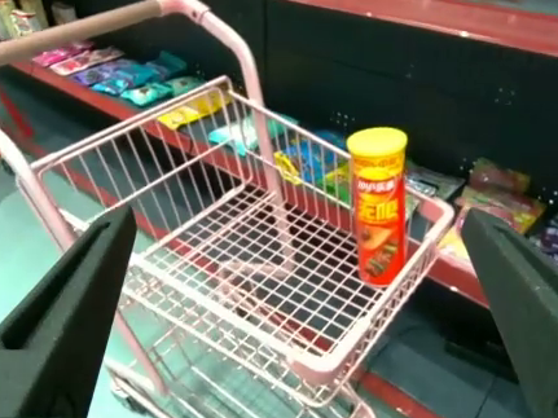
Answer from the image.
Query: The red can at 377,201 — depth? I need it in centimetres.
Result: Looks like 51cm.
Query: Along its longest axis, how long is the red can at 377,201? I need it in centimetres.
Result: around 22cm
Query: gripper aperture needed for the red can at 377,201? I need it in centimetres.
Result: Looks like 6cm.
